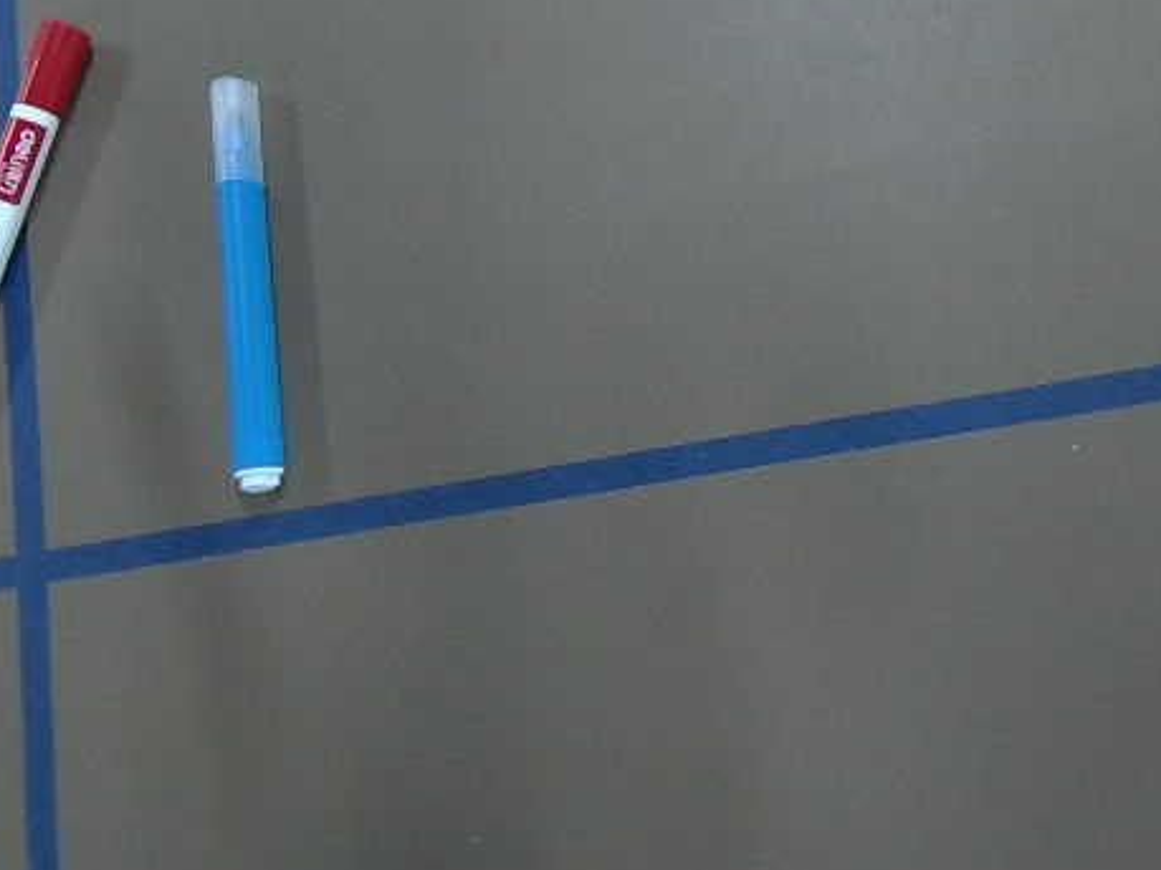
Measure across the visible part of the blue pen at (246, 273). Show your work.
True size ≈ 13.4 cm
Edge pixels: (234, 79), (261, 493)
Size in the image = √((261 − 234)² + (493 − 79)²) = 415 px
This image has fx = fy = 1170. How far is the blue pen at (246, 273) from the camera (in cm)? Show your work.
Distance from the camera = focal length × true size ÷ size in the image = 1170 × 13.4 ÷ 415 = 37.8 cm
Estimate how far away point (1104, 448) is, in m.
0.330
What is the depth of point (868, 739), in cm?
32.3
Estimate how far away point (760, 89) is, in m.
0.366
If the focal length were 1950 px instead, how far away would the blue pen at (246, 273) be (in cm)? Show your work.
Distance from the camera = focal length × true size ÷ size in the image = 1950 × 13.4 ÷ 415 = 63.0 cm
